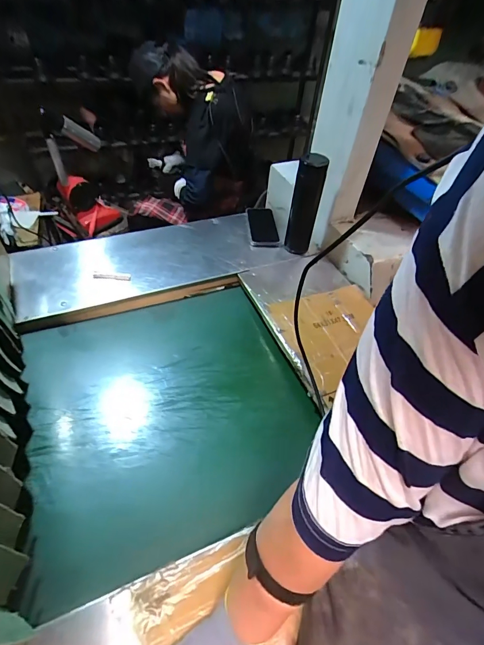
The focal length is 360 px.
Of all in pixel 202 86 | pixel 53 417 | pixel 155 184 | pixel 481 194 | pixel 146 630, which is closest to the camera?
pixel 481 194

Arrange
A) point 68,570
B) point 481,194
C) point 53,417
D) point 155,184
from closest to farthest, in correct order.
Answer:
point 481,194 → point 68,570 → point 53,417 → point 155,184

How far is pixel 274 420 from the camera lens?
2.142 ft

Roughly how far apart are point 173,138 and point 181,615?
8.061 feet

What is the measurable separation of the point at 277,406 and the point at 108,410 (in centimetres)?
30.6

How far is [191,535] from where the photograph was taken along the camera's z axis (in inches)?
21.50

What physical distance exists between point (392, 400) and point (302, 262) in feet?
2.418

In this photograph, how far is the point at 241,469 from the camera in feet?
1.956

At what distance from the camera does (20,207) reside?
5.049ft

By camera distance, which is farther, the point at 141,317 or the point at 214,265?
the point at 214,265

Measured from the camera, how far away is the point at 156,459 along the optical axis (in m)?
0.603

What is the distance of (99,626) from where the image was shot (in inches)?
16.93

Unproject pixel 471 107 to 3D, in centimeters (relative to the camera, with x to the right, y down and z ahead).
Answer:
(60.0, -56.2, 95.5)

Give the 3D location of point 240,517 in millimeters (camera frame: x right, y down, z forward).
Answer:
(-2, 296, 555)

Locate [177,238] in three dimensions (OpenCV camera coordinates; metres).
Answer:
(-0.171, -0.222, 0.966)

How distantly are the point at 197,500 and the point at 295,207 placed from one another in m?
0.651

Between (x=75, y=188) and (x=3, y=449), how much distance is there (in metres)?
1.529

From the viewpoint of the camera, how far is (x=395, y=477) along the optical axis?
0.226 m

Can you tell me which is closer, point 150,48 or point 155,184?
point 150,48

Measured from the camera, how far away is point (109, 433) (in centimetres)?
61.8

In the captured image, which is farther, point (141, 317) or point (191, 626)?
point (141, 317)

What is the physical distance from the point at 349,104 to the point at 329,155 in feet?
0.328

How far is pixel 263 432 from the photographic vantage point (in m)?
0.640
